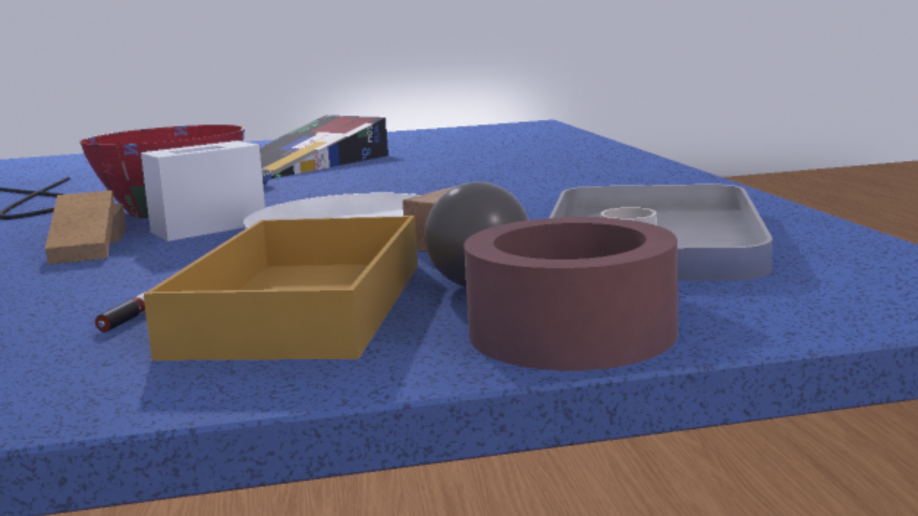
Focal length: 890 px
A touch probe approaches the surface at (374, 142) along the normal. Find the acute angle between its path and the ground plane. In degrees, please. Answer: Approximately 0 deg.
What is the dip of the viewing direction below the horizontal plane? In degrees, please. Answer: Approximately 15 deg.
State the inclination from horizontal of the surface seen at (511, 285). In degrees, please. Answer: Approximately 90 deg.
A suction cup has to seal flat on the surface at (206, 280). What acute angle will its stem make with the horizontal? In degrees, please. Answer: Approximately 0 deg.
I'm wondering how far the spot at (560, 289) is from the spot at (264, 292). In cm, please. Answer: Approximately 14 centimeters.
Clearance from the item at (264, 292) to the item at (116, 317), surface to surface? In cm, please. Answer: Approximately 4 centimeters.
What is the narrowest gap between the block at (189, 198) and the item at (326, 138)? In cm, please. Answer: Approximately 20 centimeters.
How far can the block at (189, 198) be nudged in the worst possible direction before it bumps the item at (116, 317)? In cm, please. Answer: Approximately 18 centimeters.
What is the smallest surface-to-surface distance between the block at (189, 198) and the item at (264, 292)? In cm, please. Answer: Approximately 14 centimeters.
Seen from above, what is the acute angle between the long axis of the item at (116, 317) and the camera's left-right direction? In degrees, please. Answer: Approximately 75 deg.
